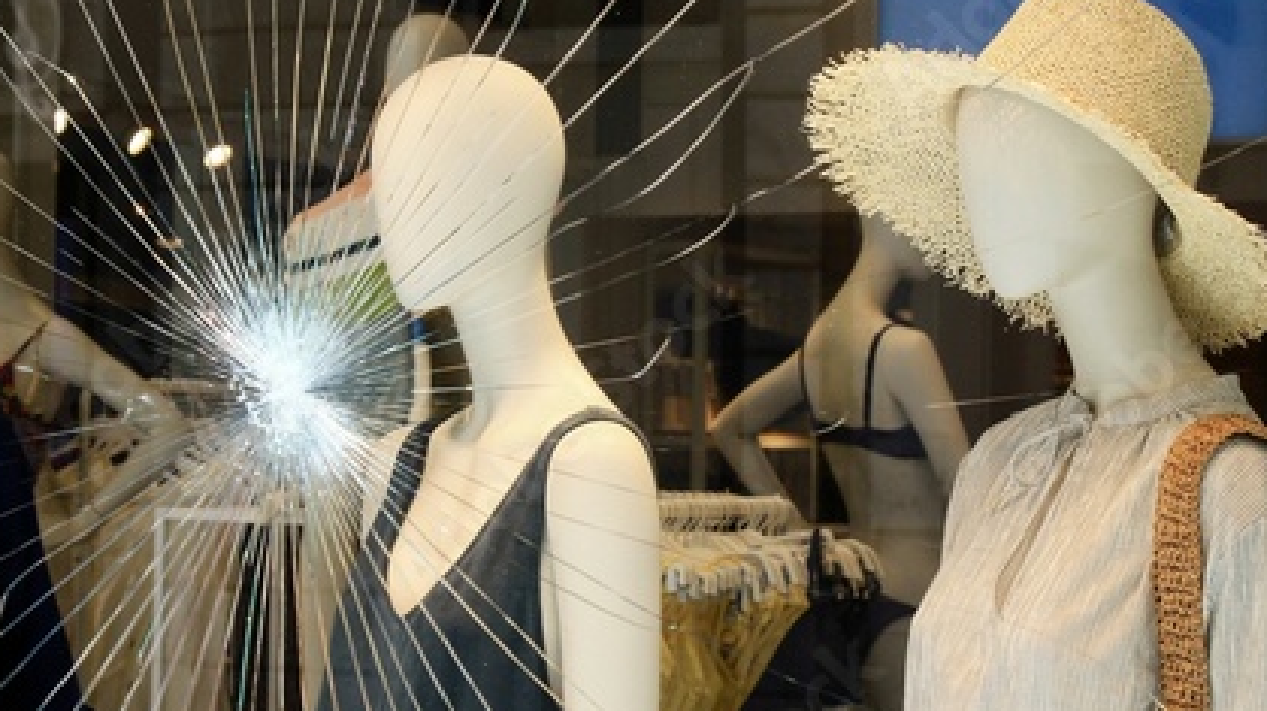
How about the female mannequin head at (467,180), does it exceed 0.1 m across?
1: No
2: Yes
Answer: 2
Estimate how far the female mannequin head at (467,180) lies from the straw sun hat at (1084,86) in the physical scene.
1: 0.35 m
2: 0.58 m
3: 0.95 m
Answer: 2
